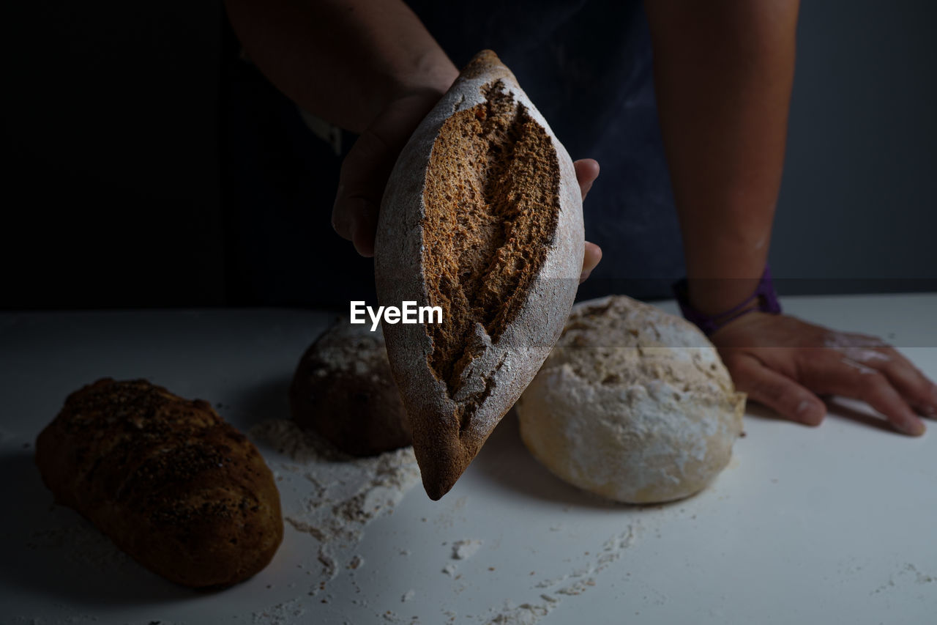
For a two-finger grasp, how wide is the dark bread roll seen at <163, 481>? Use inches. No need to be exact.
Answer:
Somewhere near 4 in.
For my lab report, what is the width of the oval scored bread loaf seen at <476, 261>? Use inches. No need to be exact.
Answer:
4 in
please estimate depth for the purple hair tie bracelet
Use inches. No need to be exact.
Answer:
The camera is 37 in from the purple hair tie bracelet.
What's the distance from my viewpoint to the oval scored bread loaf seen at <476, 261>? Use inches. No need to be exact.
Answer:
Looks like 23 in.
Next: overall length of the oval scored bread loaf seen at <476, 261>. Use inches. No need to be exact.
Answer:
About 9 in.
Along the viewing direction, how far away is the dark bread roll seen at <163, 481>? Use inches. No need to be exact.
Answer:
Roughly 27 in.
